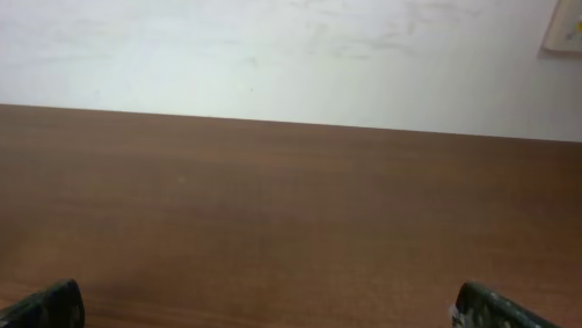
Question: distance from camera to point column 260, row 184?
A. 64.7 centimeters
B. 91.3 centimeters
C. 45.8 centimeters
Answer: C.

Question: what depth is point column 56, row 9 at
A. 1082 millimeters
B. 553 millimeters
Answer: B.

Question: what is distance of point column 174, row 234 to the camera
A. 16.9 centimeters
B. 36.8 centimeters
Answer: B.

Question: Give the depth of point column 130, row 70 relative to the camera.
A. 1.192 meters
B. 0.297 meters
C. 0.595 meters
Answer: C.

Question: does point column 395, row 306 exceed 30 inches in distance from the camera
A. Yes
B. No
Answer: B.

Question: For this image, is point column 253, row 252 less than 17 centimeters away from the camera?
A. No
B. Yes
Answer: A.

